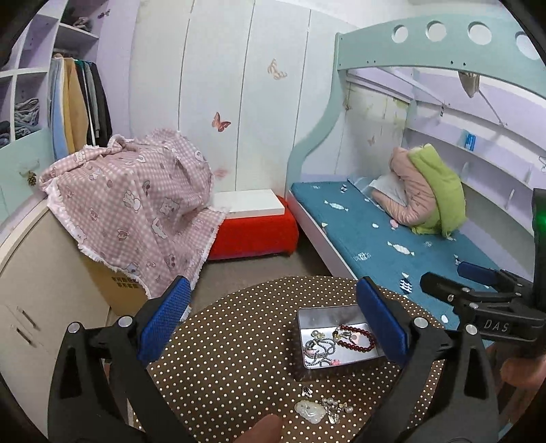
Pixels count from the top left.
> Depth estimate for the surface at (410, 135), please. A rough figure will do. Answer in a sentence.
It's about 1.54 m away.
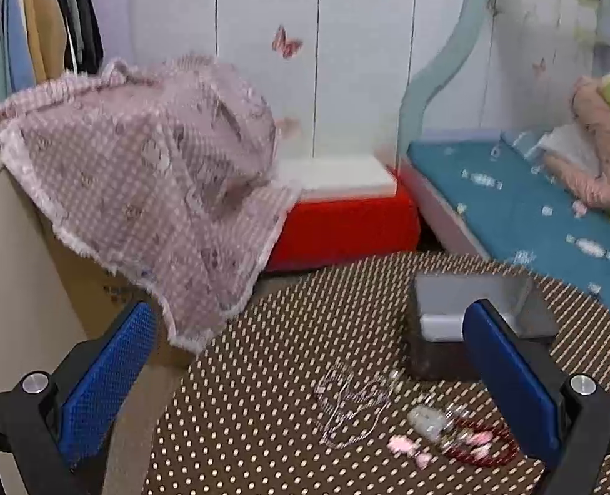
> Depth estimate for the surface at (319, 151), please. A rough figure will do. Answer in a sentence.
It's about 1.61 m away.
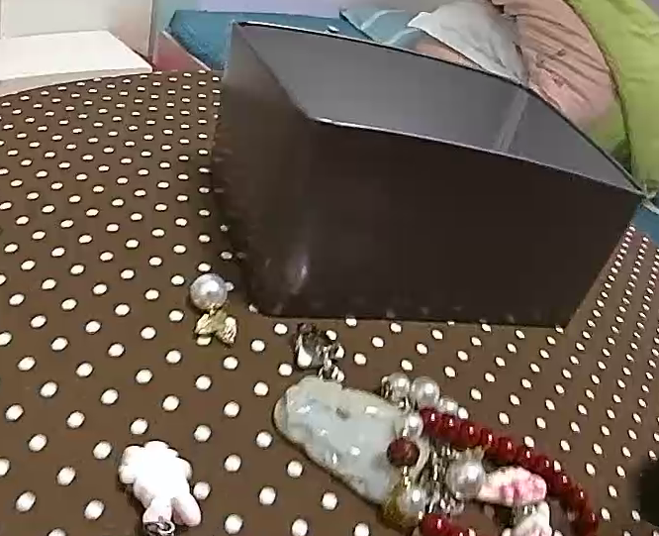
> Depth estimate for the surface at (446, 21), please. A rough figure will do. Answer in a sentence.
It's about 1.43 m away.
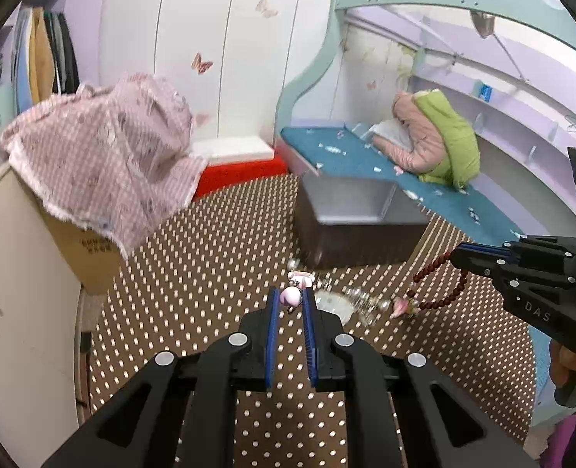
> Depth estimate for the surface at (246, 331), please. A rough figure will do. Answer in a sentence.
It's about 0.08 m away.
